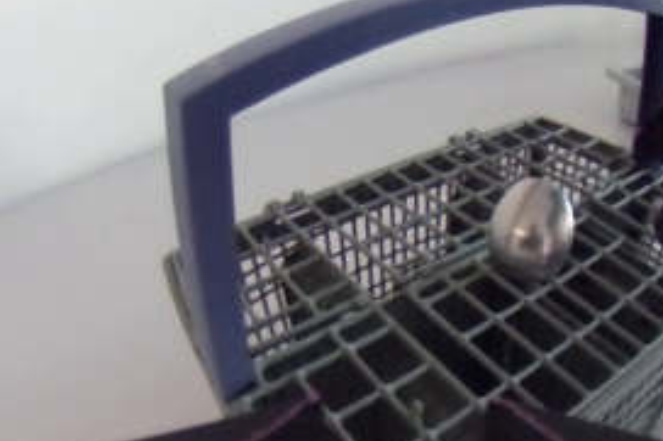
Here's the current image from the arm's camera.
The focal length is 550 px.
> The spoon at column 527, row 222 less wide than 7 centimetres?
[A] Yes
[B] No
A
